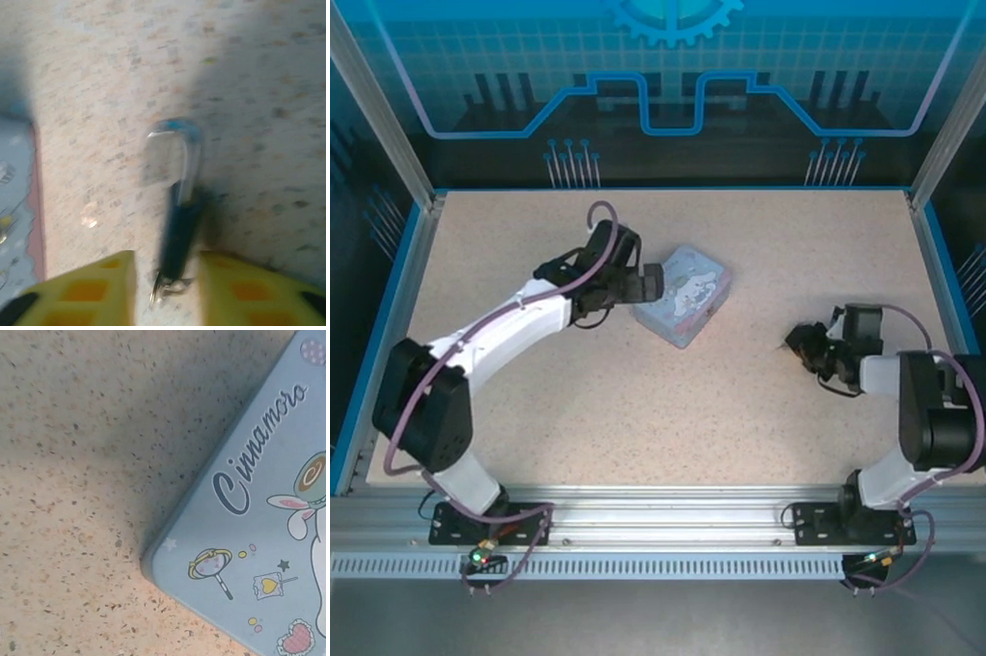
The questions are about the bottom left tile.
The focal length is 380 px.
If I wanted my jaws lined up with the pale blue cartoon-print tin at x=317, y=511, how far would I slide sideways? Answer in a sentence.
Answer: Measured left/right from the fingertips, the pale blue cartoon-print tin at x=317, y=511 sits 7.1 cm right.
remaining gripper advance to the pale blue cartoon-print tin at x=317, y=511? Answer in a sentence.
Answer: Measured along the approach axis, the fingertips are short of the pale blue cartoon-print tin at x=317, y=511 by 9.7 cm.
